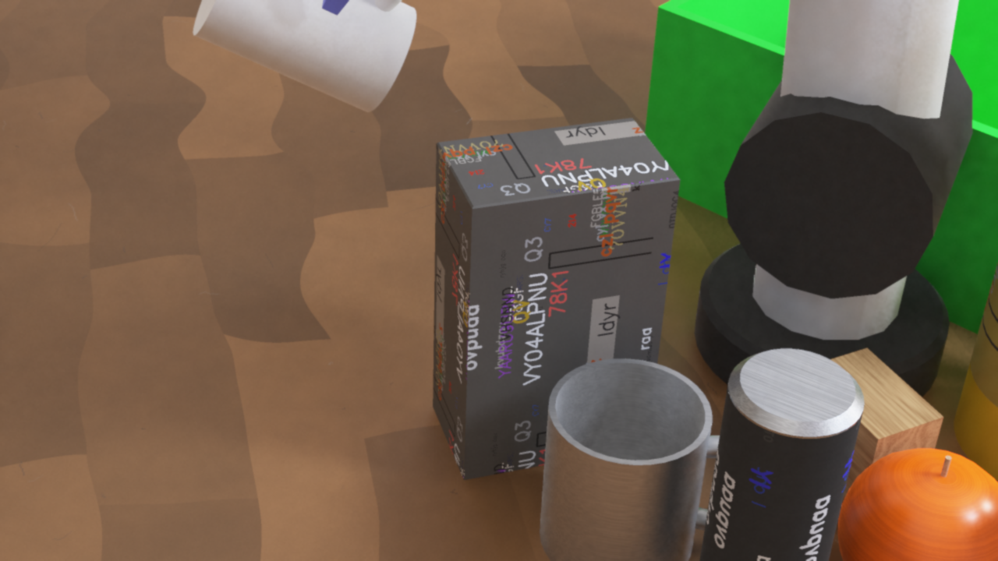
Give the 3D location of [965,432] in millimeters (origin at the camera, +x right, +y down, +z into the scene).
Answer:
(235, 77, 758)

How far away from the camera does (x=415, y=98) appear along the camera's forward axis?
1.043 metres

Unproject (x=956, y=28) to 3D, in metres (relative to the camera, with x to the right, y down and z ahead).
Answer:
(0.300, -0.166, 0.986)

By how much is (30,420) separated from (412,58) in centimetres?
44.3

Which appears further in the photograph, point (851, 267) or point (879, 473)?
point (851, 267)

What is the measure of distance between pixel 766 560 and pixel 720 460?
45 millimetres

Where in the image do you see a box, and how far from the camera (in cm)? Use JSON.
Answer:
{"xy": [542, 276], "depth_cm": 67.2}

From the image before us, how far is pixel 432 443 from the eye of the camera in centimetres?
75.2

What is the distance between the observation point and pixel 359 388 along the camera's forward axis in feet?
2.576

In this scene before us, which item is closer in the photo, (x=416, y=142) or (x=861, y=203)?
(x=861, y=203)

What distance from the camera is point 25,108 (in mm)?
1012

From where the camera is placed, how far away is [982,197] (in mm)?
803

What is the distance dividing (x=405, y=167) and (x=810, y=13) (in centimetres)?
34.6

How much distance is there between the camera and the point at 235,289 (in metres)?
0.852

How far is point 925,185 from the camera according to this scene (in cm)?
68.8

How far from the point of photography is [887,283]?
72.3 cm

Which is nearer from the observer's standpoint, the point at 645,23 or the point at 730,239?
the point at 730,239

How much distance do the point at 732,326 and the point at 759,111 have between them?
0.524ft
